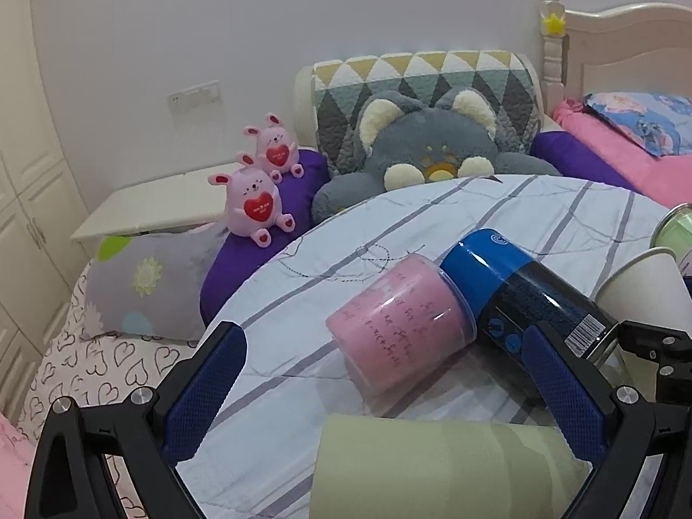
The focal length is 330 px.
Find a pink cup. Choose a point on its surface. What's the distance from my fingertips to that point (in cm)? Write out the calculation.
Where the fingertips would meet: at (381, 314), depth ≈ 13.1 cm
Pink cup: at (411, 319), depth ≈ 17.2 cm
Forward = object depth - fingertip depth = 17.2 - 13.1 = 4.1 cm
Right of the fingertips ≈ 1.6 cm
Down from the fingertips ≈ 1.4 cm
Straight-line distance = √(forward² + right² + down²) = √(4.1² + 1.6² + 1.4²) = 4.6 cm
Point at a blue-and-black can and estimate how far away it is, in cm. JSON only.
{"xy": [508, 290], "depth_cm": 17.2}
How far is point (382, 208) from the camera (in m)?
0.356
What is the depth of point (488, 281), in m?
0.182
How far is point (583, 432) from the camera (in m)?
0.062
